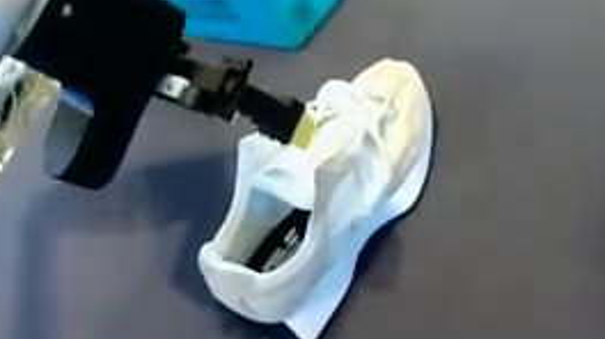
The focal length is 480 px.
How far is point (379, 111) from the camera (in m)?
0.407
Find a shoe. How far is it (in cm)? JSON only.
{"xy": [310, 202], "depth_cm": 36.0}
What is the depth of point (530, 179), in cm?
41.0
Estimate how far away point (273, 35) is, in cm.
59.2
